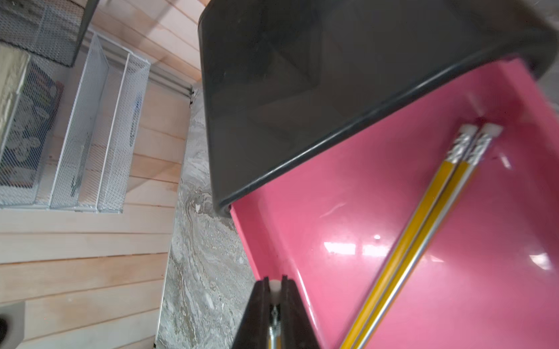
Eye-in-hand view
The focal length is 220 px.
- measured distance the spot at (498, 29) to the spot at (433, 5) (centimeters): 2.6
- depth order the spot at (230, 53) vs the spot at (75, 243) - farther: spot at (75, 243)
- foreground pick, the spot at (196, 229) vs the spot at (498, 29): spot at (498, 29)
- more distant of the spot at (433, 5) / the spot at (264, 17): spot at (264, 17)
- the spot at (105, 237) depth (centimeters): 51.7
